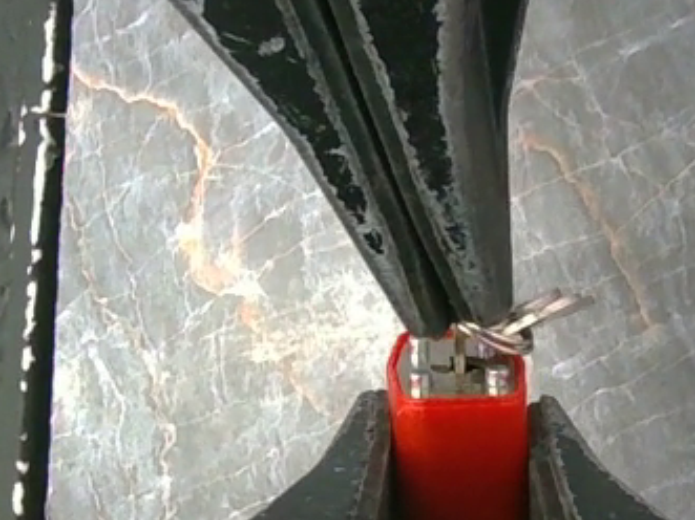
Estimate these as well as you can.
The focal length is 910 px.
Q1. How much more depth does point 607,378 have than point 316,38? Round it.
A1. about 0.13 m

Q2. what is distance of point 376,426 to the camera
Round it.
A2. about 0.12 m

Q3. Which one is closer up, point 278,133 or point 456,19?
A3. point 456,19

